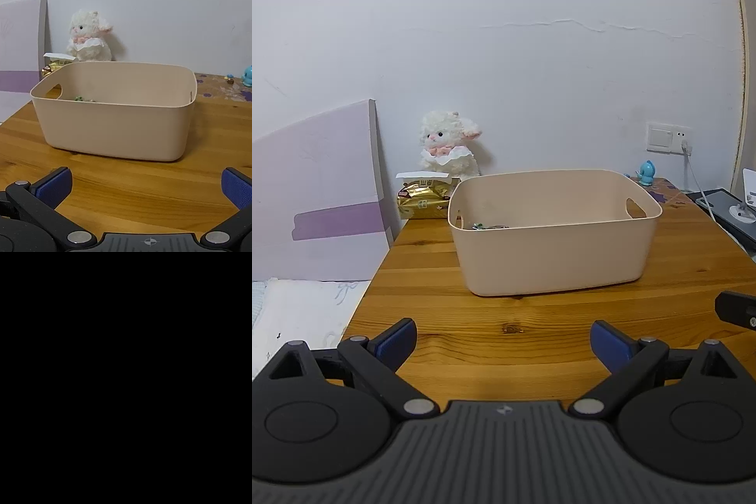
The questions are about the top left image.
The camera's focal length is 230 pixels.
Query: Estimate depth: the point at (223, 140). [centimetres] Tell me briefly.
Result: The point at (223, 140) sits about 45.4 cm away.
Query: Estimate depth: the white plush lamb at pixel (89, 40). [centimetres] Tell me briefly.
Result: The white plush lamb at pixel (89, 40) sits about 72.3 cm away.
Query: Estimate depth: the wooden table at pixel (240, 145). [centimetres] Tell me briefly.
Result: The wooden table at pixel (240, 145) sits about 43.5 cm away.
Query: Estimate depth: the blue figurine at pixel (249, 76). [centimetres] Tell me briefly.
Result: The blue figurine at pixel (249, 76) sits about 66.2 cm away.
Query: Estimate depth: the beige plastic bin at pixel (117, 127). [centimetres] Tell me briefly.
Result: The beige plastic bin at pixel (117, 127) sits about 37.0 cm away.
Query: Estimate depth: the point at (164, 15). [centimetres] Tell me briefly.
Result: The point at (164, 15) sits about 71.8 cm away.
